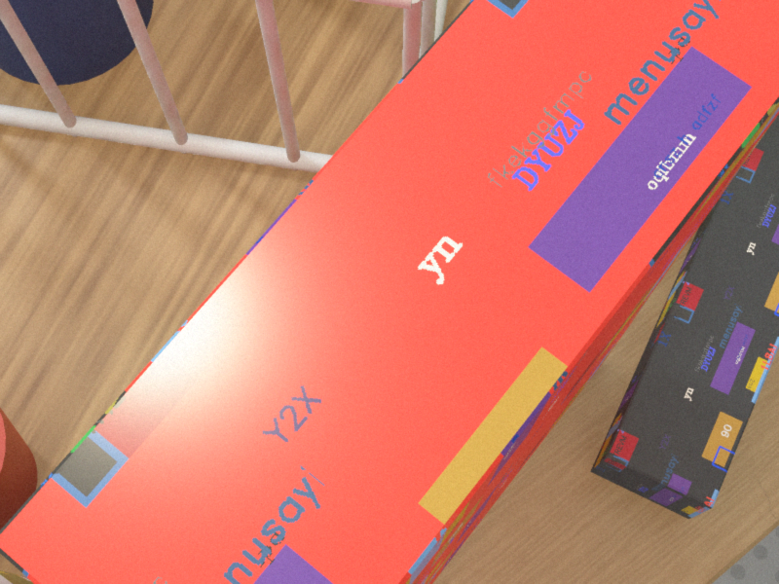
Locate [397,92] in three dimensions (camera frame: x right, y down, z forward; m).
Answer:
(0.002, -0.038, 0.229)

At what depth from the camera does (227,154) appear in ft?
1.757

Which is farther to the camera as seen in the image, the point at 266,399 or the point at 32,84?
the point at 32,84

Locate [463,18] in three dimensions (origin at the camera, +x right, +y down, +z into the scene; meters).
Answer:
(0.014, -0.054, 0.234)

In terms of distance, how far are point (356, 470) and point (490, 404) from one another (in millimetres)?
26

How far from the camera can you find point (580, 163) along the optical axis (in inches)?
8.84

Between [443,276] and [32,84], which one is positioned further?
[32,84]

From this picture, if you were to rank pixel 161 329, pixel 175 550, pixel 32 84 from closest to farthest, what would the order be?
1. pixel 175 550
2. pixel 161 329
3. pixel 32 84

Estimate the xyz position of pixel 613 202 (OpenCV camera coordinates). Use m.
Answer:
(0.042, -0.017, 0.222)

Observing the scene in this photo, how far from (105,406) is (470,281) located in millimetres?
327

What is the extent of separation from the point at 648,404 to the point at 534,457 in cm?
5.9

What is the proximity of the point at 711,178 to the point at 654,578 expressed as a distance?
0.304m

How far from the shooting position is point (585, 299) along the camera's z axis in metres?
0.217

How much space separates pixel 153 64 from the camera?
46.5cm

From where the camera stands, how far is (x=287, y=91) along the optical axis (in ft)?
1.545

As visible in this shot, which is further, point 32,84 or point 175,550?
point 32,84

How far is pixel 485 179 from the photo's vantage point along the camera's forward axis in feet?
0.733

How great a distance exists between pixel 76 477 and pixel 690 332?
0.324 m

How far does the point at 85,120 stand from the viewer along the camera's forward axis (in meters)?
0.539

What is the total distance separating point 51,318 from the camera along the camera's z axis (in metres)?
0.522

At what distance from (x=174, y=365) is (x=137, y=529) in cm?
2.9

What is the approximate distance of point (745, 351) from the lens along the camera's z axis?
0.477m

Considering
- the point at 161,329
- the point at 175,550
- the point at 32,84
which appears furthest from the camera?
the point at 32,84
